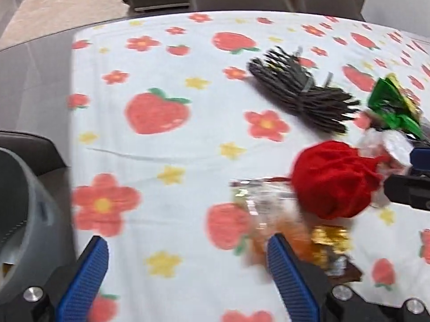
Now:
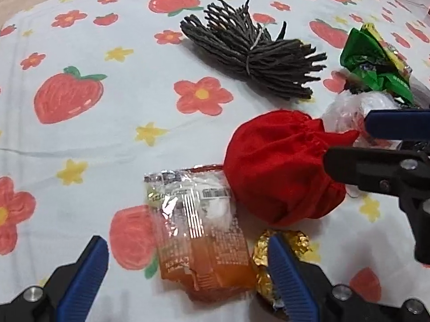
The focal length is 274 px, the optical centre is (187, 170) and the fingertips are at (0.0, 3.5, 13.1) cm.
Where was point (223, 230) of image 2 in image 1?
[293, 221]
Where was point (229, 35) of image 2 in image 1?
[287, 78]
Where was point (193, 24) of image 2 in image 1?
[258, 66]
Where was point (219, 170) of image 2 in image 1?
[285, 181]
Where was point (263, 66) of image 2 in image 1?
[313, 106]
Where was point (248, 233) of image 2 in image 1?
[309, 224]
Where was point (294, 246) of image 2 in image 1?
[335, 237]
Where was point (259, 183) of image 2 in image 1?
[321, 189]
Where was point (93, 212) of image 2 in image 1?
[192, 206]
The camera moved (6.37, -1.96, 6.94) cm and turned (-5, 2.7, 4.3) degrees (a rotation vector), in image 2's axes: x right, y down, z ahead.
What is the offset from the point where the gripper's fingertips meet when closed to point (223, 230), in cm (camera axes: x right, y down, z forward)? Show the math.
In image 1: (293, 221)
Lens distortion: too large to triangulate
Depth ≈ 16.4 cm
Right of the camera = (x - centre x) · depth / focal length = (223 - 187) · 16.4 / 274 = 2.2 cm
Down from the camera = (y - centre y) · depth / focal length = (230 - 170) · 16.4 / 274 = 3.6 cm
Offset = (right, down, depth) - fingertips = (2.2, 3.6, 16.4) - (0.0, 3.5, 13.1) = (2.2, 0.1, 3.3) cm
If I closed now, would that point be between the fingertips? no
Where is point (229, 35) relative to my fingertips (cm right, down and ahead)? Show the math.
In image 1: (287, 78)
Lens distortion: too large to triangulate
Depth ≈ 26.2 cm
Right of the camera ≈ 4.4 cm
Down from the camera ≈ -14.3 cm
Offset = (right, down, depth) - fingertips = (4.4, -14.3, 26.2) - (0.0, 3.5, 13.1) = (4.4, -17.8, 13.1) cm
If I closed now, would that point be between the fingertips? no
